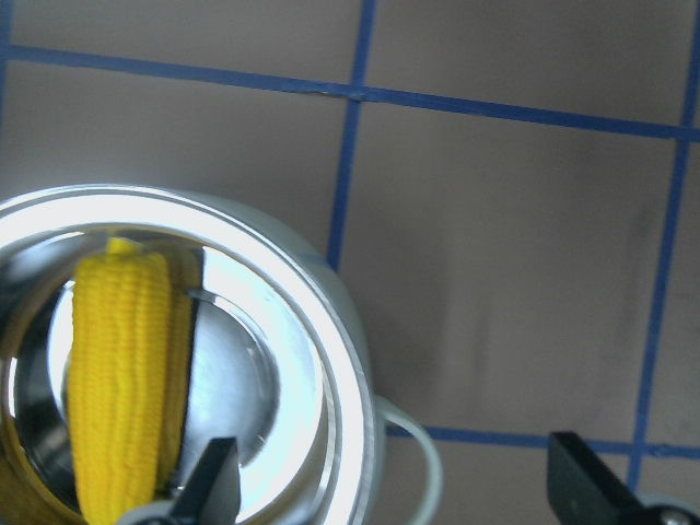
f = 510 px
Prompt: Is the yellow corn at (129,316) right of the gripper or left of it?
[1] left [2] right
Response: 1

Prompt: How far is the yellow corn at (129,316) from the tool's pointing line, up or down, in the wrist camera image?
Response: Up: 0.7 inches.

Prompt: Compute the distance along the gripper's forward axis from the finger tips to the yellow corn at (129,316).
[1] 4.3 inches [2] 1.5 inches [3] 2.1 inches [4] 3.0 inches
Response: 1

